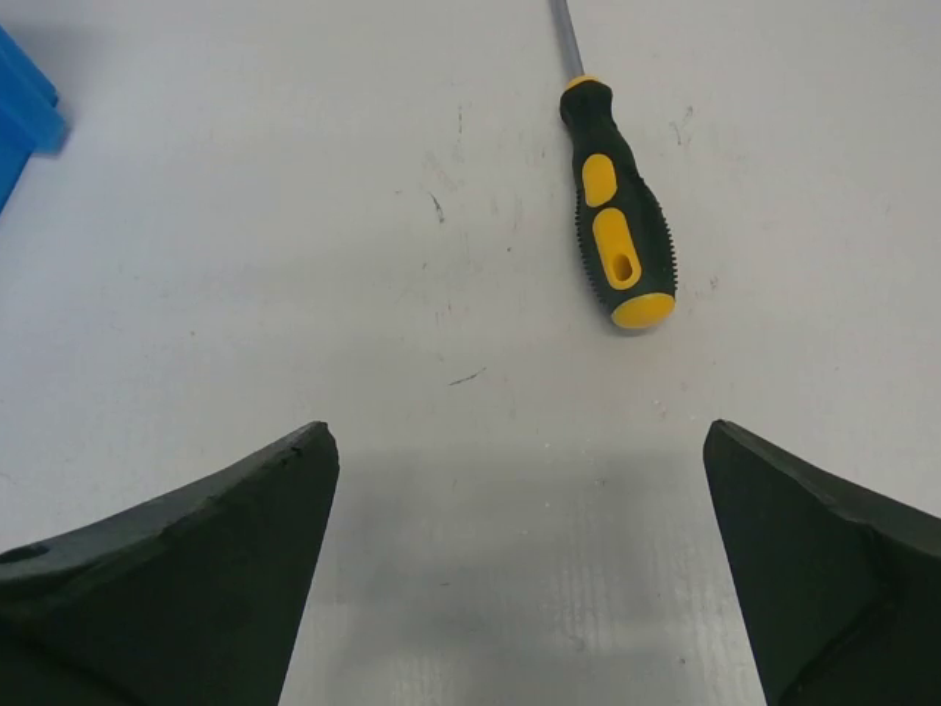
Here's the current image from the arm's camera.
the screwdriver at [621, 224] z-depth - 205 millimetres
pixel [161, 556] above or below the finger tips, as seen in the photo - below
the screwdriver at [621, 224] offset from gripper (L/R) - right: 31 millimetres
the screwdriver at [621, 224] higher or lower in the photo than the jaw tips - higher
